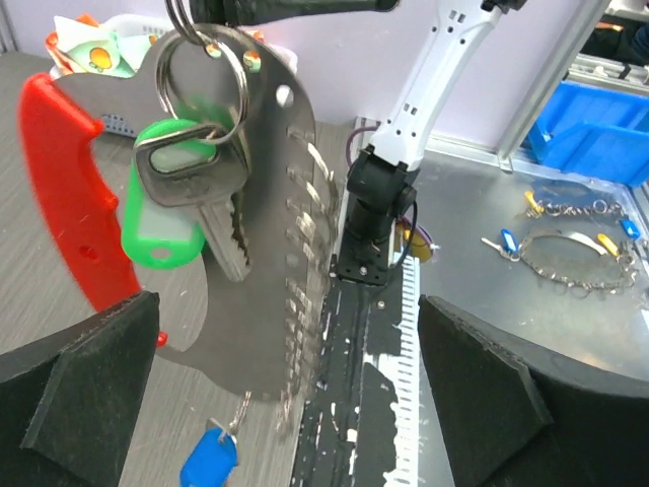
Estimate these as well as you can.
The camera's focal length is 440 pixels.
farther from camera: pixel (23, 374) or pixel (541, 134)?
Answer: pixel (541, 134)
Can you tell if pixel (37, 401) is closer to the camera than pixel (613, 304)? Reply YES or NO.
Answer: YES.
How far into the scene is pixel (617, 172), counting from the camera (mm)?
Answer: 879
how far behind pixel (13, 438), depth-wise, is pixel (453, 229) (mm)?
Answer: 647
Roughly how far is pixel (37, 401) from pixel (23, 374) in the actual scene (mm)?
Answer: 5
